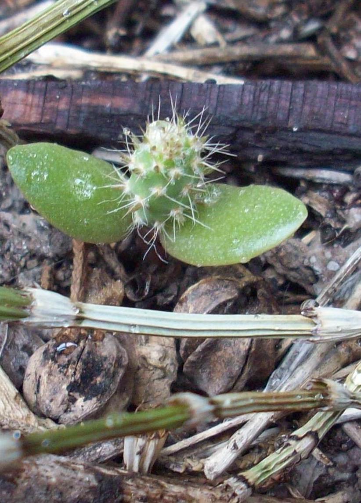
<question>Work out how far the green stem near [106, 429] is from the camera's viewpoint.
Options: 7 cm | 53 cm | 27 cm | 13 cm</question>
<answer>7 cm</answer>
